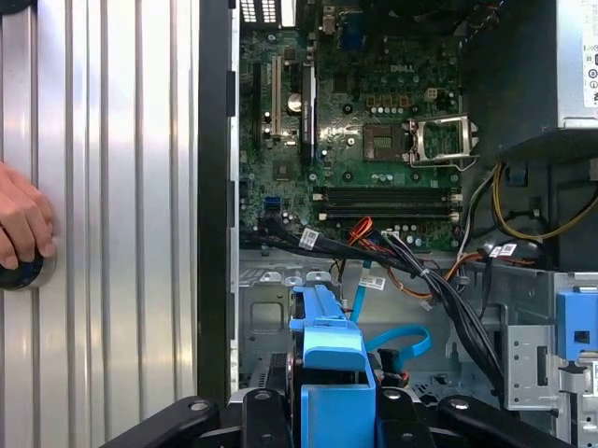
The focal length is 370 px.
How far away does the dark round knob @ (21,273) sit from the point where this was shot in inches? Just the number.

15.0

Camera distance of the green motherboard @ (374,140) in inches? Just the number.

16.0

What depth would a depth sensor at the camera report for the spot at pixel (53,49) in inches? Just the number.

16.5

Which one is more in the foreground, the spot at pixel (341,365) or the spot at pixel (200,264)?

spot at pixel (341,365)

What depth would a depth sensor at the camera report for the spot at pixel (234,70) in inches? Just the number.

10.0

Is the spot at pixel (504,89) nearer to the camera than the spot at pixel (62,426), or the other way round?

spot at pixel (504,89)

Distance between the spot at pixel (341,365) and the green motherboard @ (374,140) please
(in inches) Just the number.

13.1

